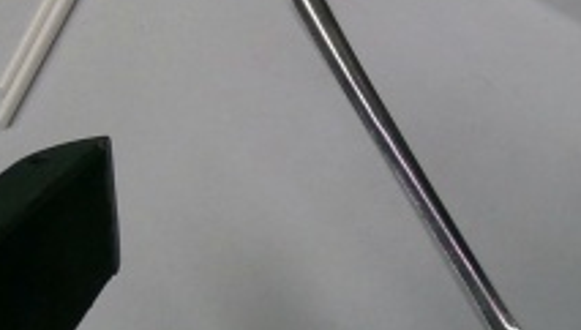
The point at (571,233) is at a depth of 137mm.
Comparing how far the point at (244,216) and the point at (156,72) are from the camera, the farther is the point at (156,72).
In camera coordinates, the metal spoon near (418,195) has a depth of 150mm.
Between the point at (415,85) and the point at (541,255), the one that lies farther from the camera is the point at (415,85).
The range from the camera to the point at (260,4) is 202mm.
